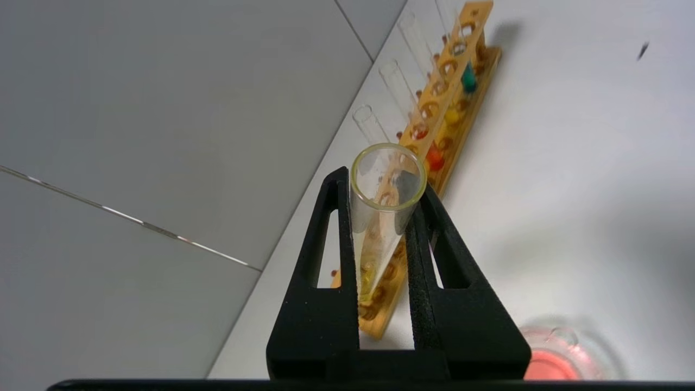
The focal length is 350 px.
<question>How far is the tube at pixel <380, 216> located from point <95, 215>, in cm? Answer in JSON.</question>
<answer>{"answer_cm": 35.7}</answer>
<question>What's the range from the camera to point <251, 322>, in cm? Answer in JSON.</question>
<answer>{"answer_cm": 50.5}</answer>
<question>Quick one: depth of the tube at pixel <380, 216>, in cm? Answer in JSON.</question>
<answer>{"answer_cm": 10.8}</answer>
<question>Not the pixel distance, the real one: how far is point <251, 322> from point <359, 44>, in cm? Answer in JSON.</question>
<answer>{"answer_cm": 46.8}</answer>
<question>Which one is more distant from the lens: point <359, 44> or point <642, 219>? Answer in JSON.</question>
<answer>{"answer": "point <359, 44>"}</answer>
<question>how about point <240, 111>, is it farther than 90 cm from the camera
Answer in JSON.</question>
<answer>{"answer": false}</answer>
